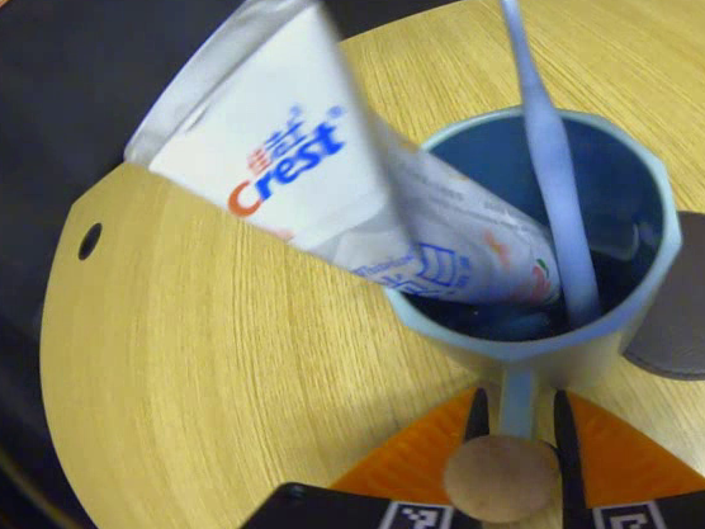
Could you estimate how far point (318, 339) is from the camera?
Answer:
278mm or so.
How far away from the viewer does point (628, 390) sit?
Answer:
Depth: 164mm.
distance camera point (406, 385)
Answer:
Estimated at 234mm.
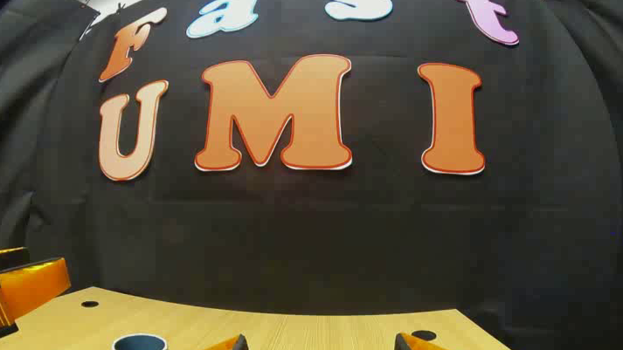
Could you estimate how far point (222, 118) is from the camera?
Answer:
629mm or so.
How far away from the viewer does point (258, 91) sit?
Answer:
Depth: 621mm.
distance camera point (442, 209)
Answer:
Estimated at 550mm.
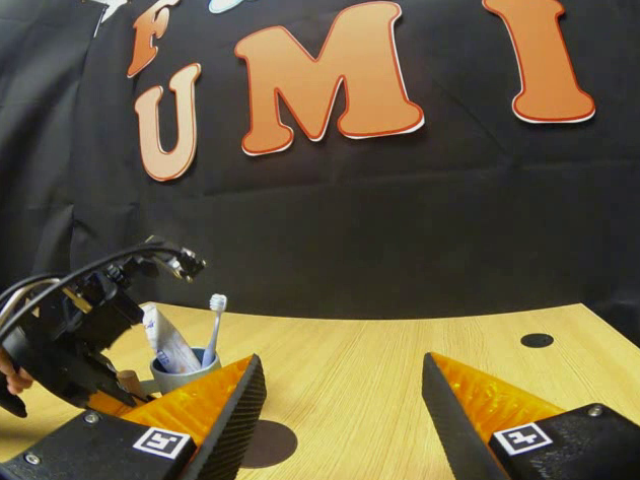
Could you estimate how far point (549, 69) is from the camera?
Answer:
363mm or so.
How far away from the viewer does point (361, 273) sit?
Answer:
Depth: 597mm.
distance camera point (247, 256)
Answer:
Estimated at 696mm.
